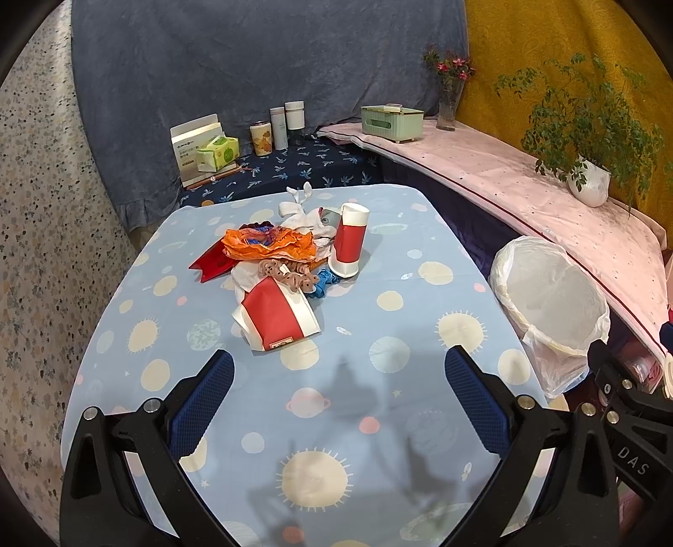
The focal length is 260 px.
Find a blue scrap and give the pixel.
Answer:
(322, 284)

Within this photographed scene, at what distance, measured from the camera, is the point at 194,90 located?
0.685 meters

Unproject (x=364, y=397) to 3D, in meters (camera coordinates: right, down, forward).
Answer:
(0.028, 0.126, 0.241)

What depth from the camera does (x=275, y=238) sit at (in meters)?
0.342

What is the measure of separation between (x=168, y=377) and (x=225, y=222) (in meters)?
0.353

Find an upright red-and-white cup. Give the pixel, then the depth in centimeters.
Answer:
(349, 240), 33.0 centimeters

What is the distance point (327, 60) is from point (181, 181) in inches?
30.42

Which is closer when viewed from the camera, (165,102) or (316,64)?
(165,102)

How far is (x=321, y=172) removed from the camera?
80.9cm

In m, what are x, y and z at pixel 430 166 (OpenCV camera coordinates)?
(0.245, -0.281, 0.613)

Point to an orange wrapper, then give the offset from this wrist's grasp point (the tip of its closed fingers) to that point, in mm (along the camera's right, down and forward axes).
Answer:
(269, 244), offset (-89, -73, 205)

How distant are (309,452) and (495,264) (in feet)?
1.203

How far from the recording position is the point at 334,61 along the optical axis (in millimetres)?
837

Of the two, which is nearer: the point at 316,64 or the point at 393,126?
the point at 393,126

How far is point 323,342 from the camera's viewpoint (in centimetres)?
29.3

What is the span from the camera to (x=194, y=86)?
672 millimetres

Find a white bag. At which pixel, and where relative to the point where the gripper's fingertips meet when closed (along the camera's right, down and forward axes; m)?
(551, 295), offset (0.442, 0.011, 0.267)

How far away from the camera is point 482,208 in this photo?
0.511 metres

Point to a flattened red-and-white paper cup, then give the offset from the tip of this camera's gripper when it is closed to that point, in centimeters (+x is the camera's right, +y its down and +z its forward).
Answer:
[278, 316], offset (-6.7, 1.4, 15.5)

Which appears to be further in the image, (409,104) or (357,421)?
(409,104)

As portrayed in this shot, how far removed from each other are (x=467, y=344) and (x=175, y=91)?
3.742 ft

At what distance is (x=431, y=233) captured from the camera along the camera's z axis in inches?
17.36
